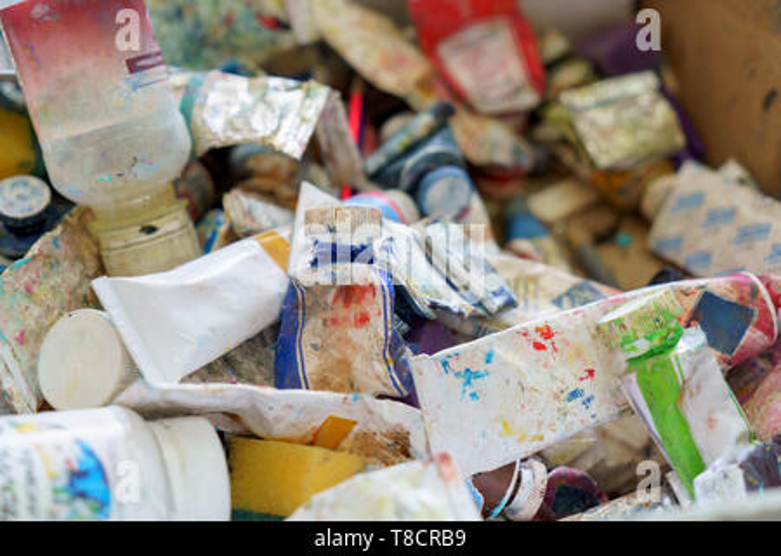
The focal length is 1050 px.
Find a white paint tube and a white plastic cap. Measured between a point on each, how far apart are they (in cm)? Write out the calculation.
White paint tube: pixel (195, 310), depth ≈ 44.8 cm
White plastic cap: pixel (195, 469), depth ≈ 39.4 cm
Gap across the image ≈ 5.9 cm
Depth gap = 44.8 - 39.4 = 5.4 cm
Distance = √(gap across the image² + depth gap²) = √(5.9² + 5.4²) = 8.0 cm
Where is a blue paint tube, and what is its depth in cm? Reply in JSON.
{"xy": [342, 311], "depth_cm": 45.3}
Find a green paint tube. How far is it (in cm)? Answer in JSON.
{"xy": [675, 384], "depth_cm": 44.1}
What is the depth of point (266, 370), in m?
0.475
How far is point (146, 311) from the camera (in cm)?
43.6
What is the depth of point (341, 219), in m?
0.459
